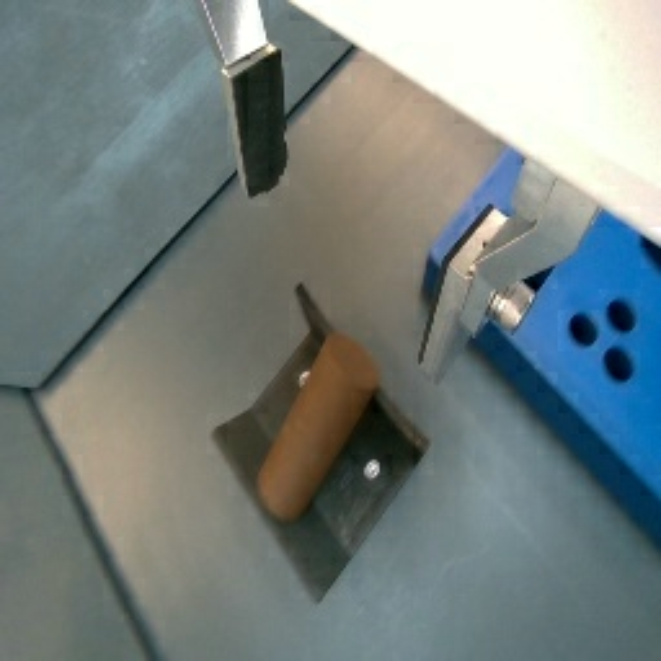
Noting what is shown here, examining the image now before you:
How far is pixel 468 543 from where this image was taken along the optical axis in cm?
29.6

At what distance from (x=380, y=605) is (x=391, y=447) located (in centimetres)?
8.6

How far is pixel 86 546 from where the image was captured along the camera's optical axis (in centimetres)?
32.3

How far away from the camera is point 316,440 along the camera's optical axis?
0.844 feet

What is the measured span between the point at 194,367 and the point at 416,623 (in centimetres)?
23.7

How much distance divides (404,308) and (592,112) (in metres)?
0.296

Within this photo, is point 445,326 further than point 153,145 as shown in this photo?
No

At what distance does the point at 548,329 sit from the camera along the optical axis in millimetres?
277

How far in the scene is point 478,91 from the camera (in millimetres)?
64

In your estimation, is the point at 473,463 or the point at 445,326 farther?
the point at 473,463

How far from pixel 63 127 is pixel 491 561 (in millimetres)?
434

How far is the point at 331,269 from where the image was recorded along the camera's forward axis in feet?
1.202

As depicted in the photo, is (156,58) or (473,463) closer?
(473,463)

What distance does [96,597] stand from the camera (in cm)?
30.5

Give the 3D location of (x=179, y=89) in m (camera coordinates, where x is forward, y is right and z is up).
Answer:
(0.370, -0.133, 0.167)

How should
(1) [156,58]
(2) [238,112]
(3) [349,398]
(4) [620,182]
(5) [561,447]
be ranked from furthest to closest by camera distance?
(1) [156,58], (5) [561,447], (3) [349,398], (2) [238,112], (4) [620,182]

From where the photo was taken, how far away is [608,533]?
28.5 centimetres

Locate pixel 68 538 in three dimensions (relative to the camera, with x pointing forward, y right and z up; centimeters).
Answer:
(32.1, -20.5, -12.5)

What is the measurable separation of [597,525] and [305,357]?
0.236 m

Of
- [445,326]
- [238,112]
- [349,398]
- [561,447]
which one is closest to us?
[445,326]

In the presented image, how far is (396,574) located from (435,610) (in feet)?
0.105

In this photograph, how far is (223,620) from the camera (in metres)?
0.305

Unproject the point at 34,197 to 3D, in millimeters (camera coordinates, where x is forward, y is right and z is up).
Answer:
(344, -249, 86)
